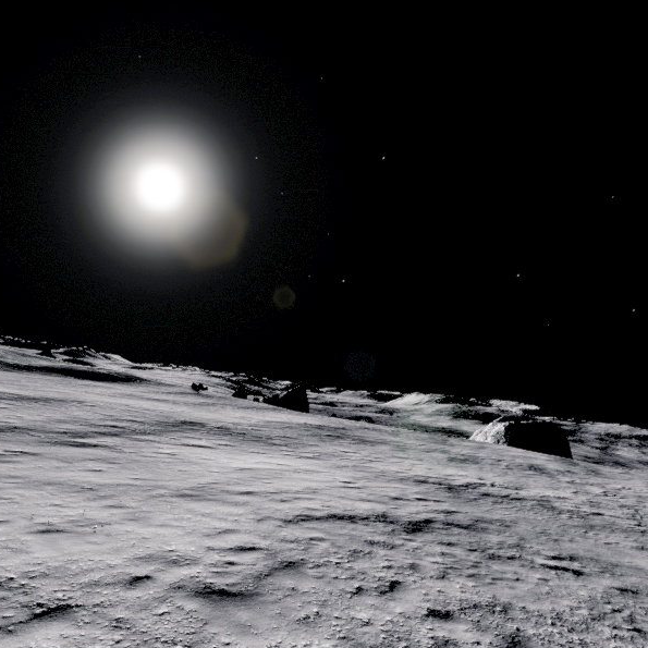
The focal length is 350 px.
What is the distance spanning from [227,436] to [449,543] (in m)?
19.5

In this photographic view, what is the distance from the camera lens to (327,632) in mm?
5177

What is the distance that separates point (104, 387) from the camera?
56.1 meters

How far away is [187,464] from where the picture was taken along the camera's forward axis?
15.4 metres

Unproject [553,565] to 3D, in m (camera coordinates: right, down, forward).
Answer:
(6.19, 6.57, 9.46)

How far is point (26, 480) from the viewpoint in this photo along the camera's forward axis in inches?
406

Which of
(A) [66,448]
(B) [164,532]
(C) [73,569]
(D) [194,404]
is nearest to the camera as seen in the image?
(C) [73,569]

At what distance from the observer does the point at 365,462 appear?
2315cm

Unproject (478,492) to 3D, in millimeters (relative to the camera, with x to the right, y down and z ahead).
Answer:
(8043, 8901, 18254)

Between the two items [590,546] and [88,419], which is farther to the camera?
[88,419]

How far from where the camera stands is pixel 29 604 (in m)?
4.80

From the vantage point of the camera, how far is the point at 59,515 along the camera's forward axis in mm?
8065

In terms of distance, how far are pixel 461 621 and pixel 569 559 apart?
6.48m

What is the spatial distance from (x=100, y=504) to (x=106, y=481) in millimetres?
2425

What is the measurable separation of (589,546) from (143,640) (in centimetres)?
1382

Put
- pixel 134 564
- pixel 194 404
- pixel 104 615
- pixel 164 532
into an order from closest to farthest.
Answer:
pixel 104 615, pixel 134 564, pixel 164 532, pixel 194 404

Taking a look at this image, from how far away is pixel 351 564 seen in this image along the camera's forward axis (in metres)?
7.61

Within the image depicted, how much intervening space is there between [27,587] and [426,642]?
20.2 feet

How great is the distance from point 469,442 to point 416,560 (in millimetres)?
47214

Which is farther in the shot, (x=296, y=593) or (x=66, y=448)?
(x=66, y=448)

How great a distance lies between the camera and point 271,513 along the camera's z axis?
10279 millimetres

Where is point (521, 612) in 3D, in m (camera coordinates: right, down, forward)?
(3.75, 5.54, 6.67)

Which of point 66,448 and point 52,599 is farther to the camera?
point 66,448
